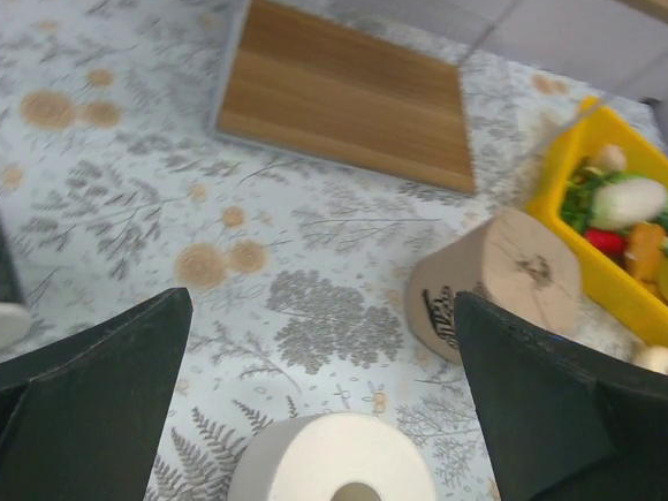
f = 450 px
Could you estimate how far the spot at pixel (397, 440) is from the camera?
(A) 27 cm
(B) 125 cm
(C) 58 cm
(A) 27 cm
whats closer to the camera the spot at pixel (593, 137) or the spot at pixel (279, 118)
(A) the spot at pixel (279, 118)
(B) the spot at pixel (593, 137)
(A) the spot at pixel (279, 118)
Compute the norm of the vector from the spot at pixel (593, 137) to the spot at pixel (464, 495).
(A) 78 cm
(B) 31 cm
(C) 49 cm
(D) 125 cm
(C) 49 cm
